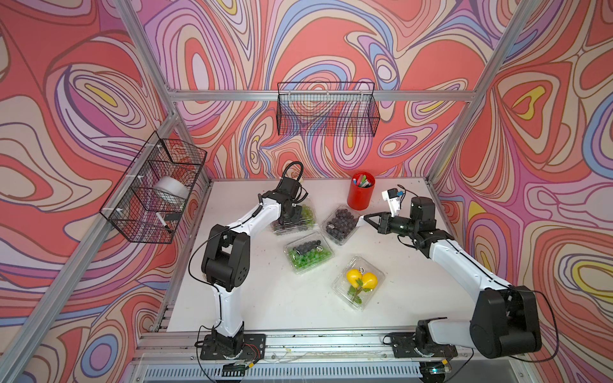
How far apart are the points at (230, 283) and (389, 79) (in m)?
0.887
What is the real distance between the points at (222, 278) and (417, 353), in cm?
65.0
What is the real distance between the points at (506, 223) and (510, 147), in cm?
25.3
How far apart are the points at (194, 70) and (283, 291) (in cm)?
89.0
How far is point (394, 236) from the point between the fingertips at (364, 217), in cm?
12.0
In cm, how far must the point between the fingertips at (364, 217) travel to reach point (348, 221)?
16.8
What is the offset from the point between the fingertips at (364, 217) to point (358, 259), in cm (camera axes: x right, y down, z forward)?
-0.8, 16.2, 6.3
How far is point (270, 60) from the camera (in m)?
0.841
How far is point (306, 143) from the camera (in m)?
1.114
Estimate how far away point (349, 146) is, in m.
1.125
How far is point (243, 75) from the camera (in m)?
0.873
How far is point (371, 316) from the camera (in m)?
0.808
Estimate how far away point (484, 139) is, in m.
0.865
